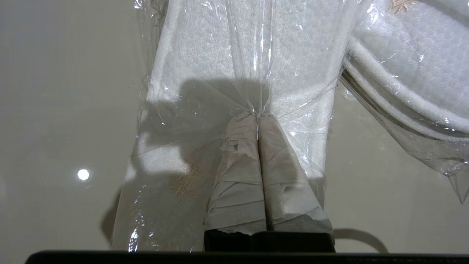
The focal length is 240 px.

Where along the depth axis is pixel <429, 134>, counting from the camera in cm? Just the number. 30.1
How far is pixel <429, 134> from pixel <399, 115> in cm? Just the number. 4.8
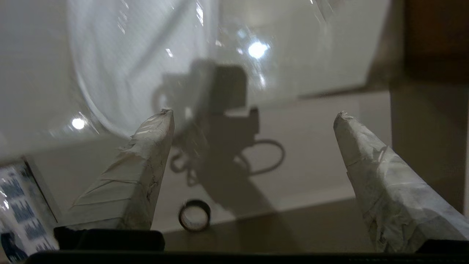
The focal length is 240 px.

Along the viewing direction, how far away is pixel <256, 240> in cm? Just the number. 44.1
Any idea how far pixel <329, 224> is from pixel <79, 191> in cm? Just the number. 48.4
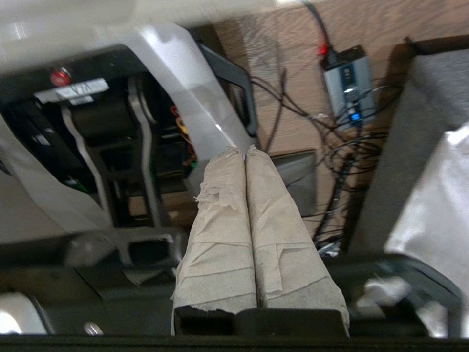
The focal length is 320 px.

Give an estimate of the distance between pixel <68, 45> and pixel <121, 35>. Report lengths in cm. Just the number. 7.8
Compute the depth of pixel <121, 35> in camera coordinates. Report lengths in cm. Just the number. 44.1
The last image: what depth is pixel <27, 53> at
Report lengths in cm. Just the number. 44.2
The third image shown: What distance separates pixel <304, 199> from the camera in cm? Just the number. 112.7
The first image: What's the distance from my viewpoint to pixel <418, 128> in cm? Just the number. 29.8
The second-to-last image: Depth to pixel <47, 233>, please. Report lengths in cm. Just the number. 45.1
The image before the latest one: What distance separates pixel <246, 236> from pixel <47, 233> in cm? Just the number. 38.5
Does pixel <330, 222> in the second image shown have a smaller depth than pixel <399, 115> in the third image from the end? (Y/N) N.
